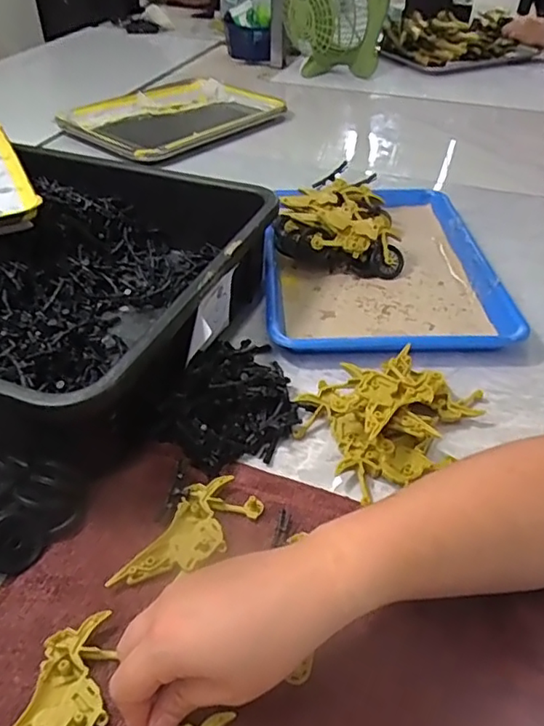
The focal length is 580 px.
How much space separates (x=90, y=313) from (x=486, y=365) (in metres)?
0.397

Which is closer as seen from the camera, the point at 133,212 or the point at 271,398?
the point at 271,398

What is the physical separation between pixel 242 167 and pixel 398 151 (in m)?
0.311

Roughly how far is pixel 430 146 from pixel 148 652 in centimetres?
101.5

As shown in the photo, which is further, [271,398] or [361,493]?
[271,398]

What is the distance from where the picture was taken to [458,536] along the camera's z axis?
0.297 m

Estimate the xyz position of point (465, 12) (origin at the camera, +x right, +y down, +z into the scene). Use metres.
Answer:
(0.541, -0.983, 1.616)

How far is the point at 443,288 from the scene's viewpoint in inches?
25.58

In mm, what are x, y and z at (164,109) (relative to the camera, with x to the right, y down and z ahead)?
(-205, -483, 1100)

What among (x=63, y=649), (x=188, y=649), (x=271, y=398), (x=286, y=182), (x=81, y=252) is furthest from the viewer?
(x=286, y=182)

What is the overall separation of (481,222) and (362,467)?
492 mm

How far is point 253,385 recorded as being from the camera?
0.479m

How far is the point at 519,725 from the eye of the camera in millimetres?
305

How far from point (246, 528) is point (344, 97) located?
1126 millimetres

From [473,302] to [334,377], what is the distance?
199 millimetres

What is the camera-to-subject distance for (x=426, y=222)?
30.03 inches

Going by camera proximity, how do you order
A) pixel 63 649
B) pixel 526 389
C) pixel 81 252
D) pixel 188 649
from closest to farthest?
pixel 188 649 → pixel 63 649 → pixel 526 389 → pixel 81 252

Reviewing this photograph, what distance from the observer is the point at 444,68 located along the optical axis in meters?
1.328

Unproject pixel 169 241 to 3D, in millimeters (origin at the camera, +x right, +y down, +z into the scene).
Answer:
(-122, -144, 685)

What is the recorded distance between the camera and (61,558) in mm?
383

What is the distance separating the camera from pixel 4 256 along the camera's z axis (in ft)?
1.910

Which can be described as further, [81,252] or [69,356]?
[81,252]

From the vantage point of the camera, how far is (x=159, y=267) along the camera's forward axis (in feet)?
2.173
